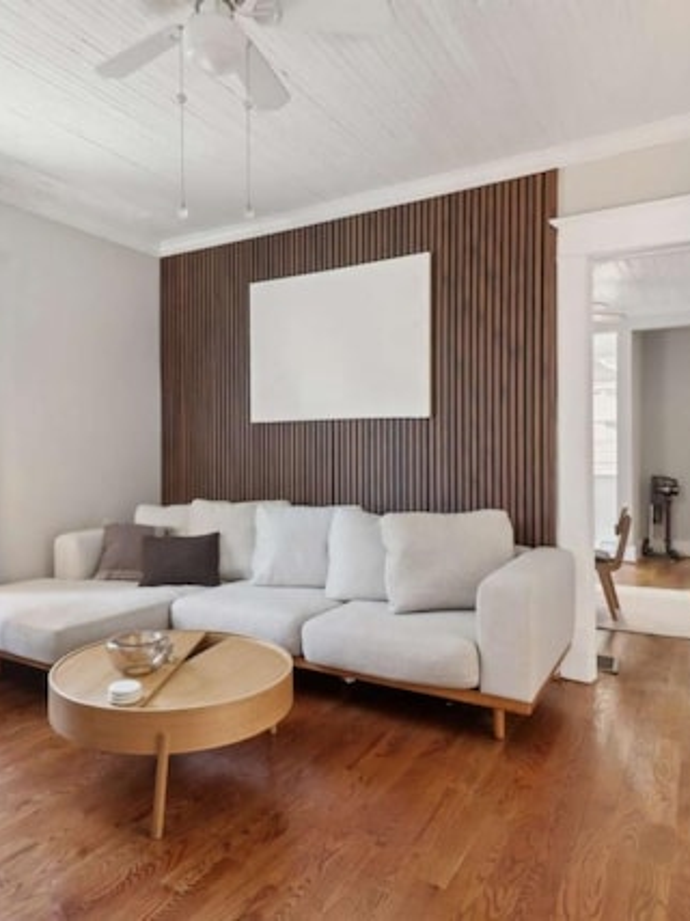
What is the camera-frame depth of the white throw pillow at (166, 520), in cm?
430.1
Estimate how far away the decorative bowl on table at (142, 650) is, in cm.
234.2
